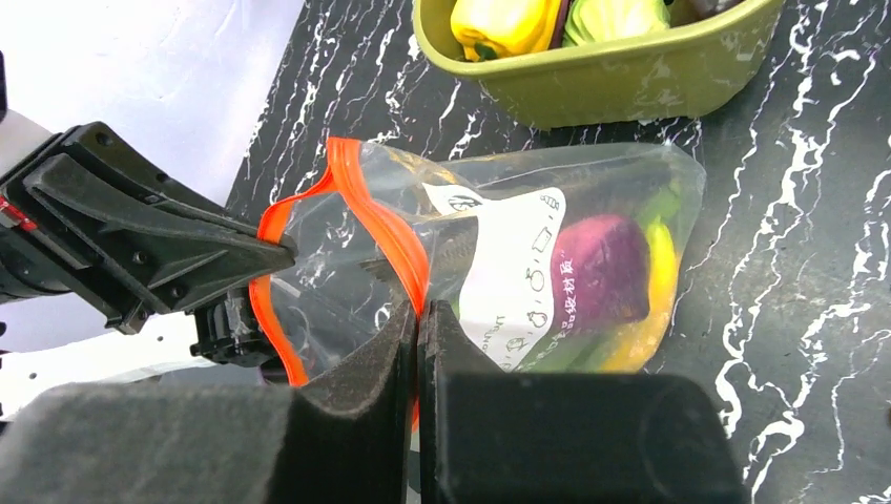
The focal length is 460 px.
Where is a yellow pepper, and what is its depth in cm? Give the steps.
Location: (502, 28)
Edges: (452, 30), (553, 30)
Apparent span = 553 − 452 = 101 px
Real span ≈ 7.8 cm
Distance from the camera = focal length × real span ÷ apparent span = 460 × 7.8 ÷ 101 = 35.5 cm
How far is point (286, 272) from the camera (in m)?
0.265
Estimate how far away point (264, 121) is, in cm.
72.2
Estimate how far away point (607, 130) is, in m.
0.453
